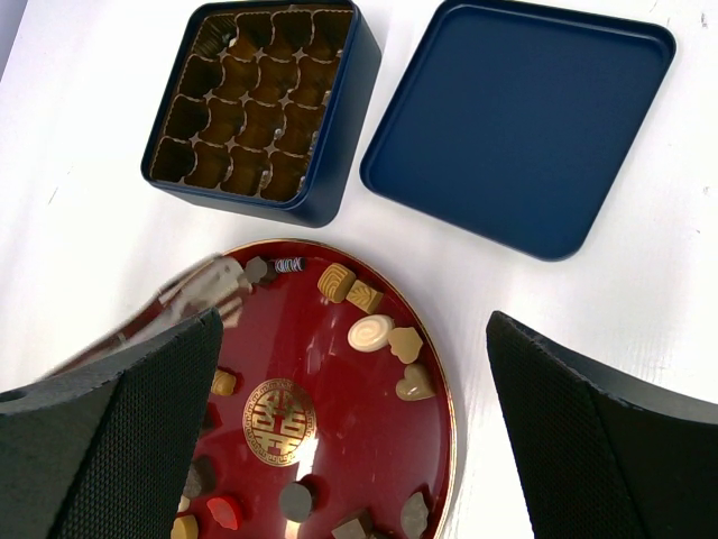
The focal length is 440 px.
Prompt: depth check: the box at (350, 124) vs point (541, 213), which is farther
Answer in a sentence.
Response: The box at (350, 124) is the more distant one.

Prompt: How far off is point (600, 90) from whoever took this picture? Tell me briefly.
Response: Close to 32.3 cm.

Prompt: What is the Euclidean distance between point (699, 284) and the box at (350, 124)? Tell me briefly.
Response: About 27.8 cm, straight-line.

